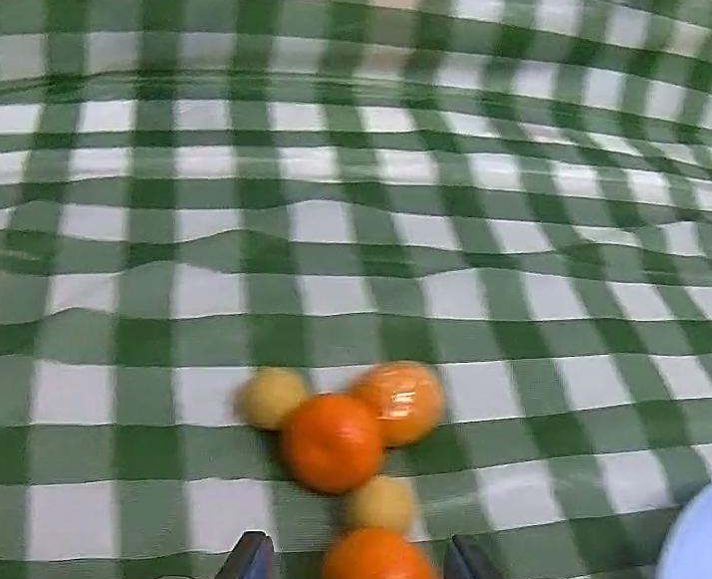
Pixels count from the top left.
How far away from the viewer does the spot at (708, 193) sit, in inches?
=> 20.4 inches.
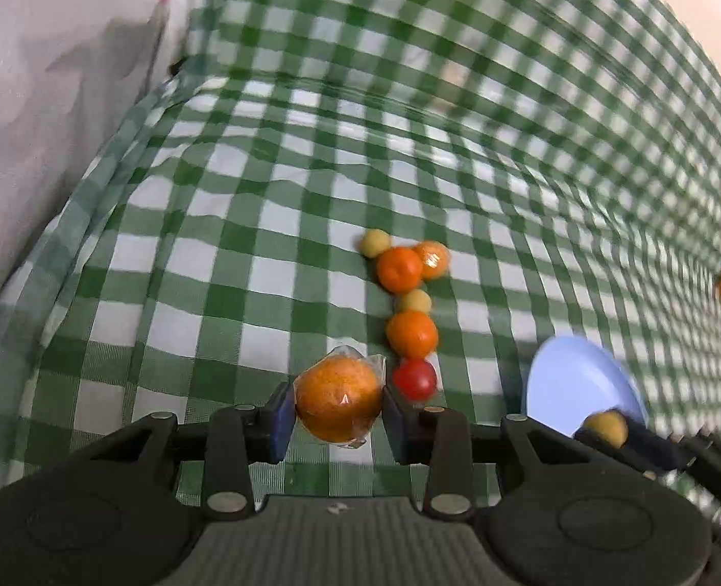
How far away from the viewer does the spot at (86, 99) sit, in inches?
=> 8.0 inches.
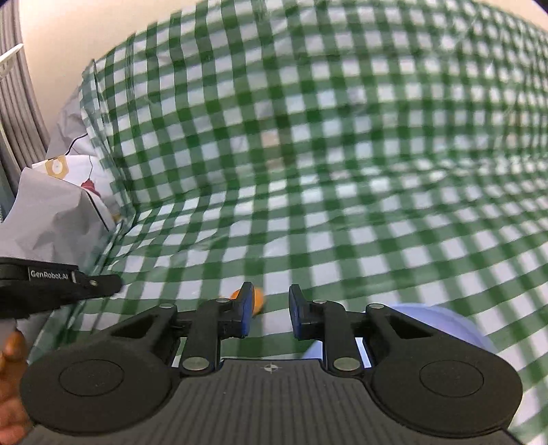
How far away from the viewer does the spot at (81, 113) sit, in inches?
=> 16.7 inches.
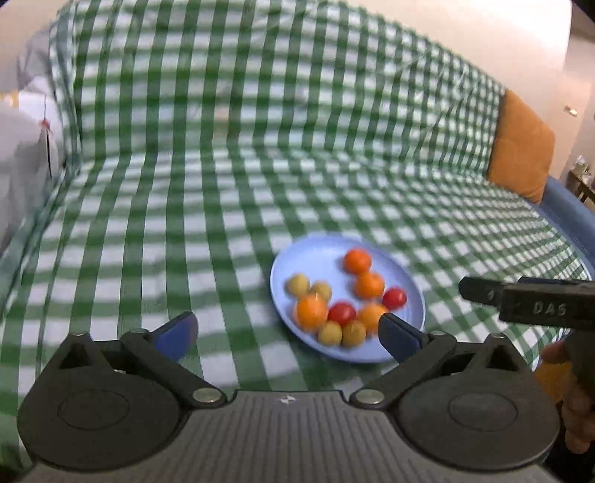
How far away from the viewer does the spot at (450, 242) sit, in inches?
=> 19.5 inches.
